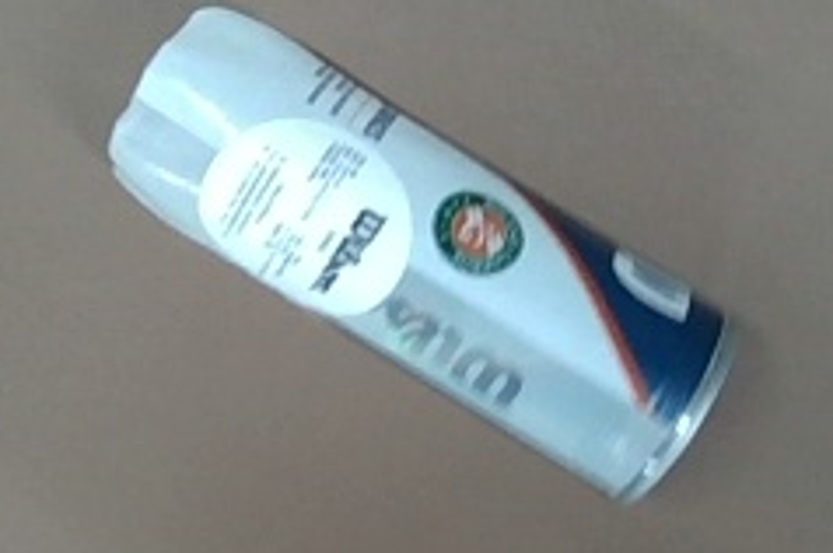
What is the length of the can at its widest or tallest, whichever is longer in centimeters? Number only.
21.2
Would the can make it through a 16 cm-wide passage? True or false?
True.
Give me the depth of the can. Report lengths in centimeters. Number only.
43.4
